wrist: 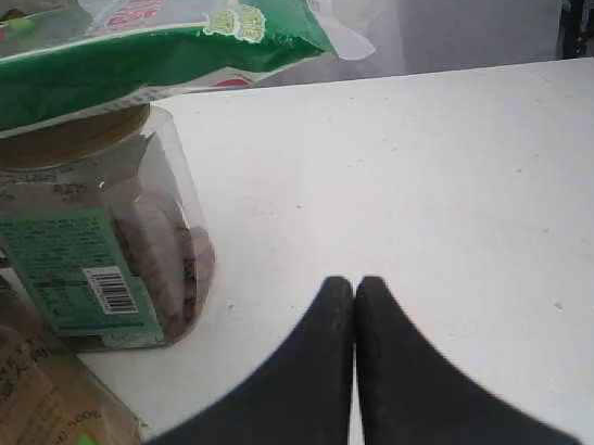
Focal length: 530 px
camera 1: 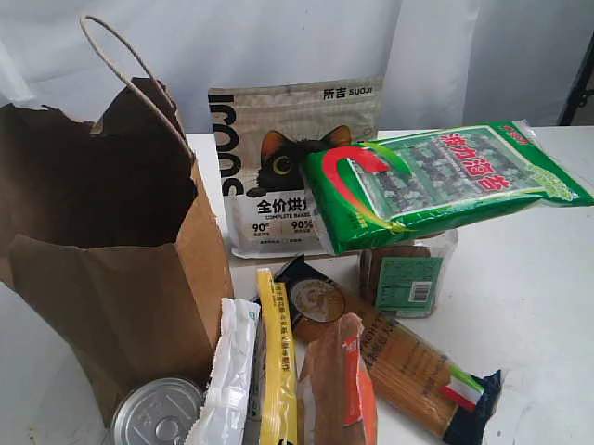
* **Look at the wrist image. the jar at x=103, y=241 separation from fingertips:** 8.7 in
